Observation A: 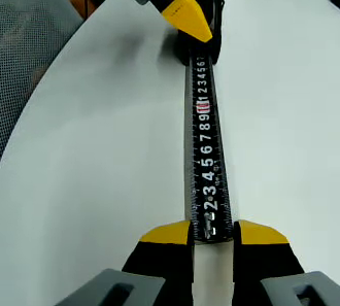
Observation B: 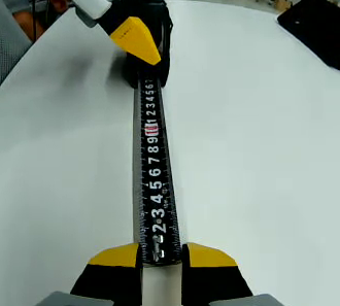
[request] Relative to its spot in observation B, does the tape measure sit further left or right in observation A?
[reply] right
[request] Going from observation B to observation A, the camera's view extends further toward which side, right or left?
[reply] left
